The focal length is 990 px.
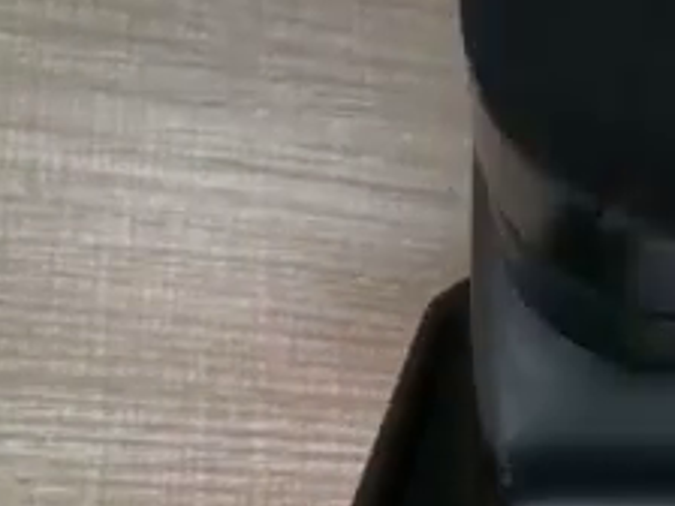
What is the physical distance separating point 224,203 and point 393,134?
35 millimetres

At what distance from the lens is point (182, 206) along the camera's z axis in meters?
0.188

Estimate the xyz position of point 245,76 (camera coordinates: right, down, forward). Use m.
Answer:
(-0.016, -0.032, 0.194)

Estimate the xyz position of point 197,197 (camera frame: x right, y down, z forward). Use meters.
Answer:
(-0.024, -0.010, 0.189)

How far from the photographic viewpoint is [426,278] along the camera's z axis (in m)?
0.192

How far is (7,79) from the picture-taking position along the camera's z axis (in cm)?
18.8

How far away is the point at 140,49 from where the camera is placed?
192 mm

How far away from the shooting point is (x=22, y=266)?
0.597ft

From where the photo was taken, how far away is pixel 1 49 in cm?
18.8

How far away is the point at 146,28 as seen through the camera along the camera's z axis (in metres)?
0.193

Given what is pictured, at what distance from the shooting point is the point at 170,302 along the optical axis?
185 millimetres

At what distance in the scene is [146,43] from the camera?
19.3cm

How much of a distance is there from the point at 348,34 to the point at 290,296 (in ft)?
0.173

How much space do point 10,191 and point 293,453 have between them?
0.216ft

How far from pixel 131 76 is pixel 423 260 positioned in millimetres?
62

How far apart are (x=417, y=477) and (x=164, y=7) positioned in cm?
12.6

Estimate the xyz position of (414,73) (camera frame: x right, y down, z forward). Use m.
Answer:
(0.016, -0.035, 0.199)
